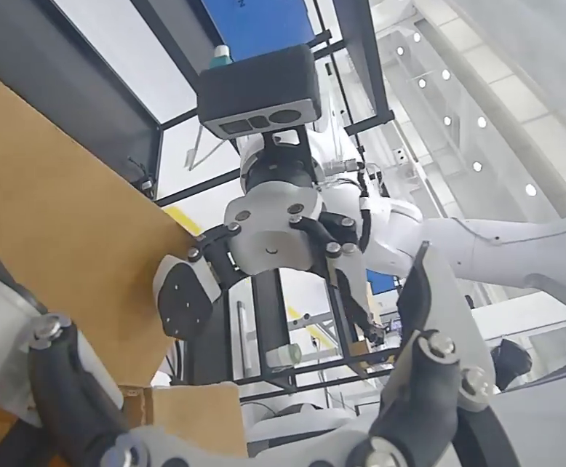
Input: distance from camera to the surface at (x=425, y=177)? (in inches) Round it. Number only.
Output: 199
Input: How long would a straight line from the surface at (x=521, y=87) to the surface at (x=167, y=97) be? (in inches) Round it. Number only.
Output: 167
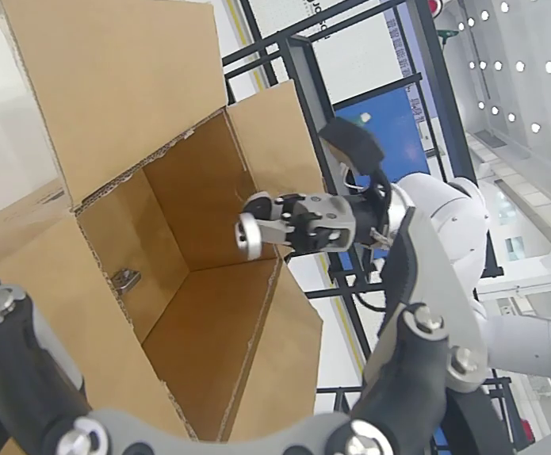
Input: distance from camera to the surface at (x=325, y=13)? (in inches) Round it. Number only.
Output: 36
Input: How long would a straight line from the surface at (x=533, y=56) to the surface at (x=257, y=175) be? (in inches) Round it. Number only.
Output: 244
